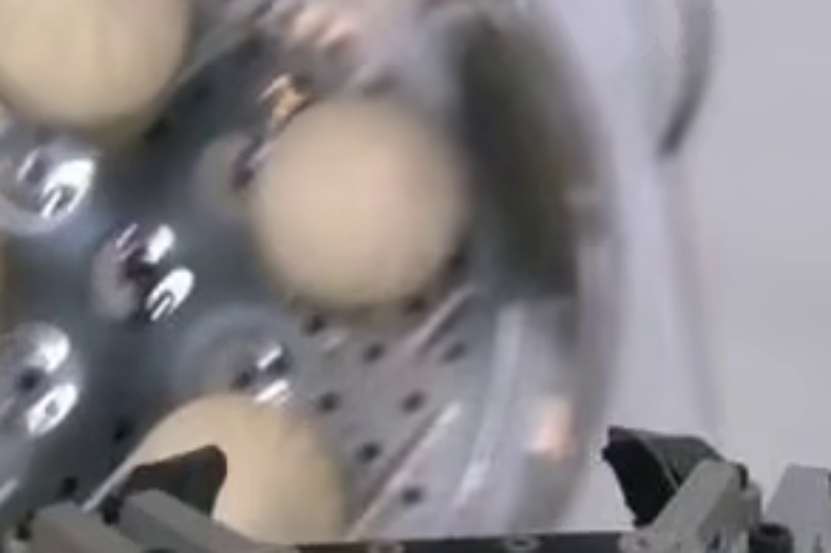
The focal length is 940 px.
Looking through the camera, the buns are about 299 millimetres away.
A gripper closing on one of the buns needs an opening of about 71 millimetres.
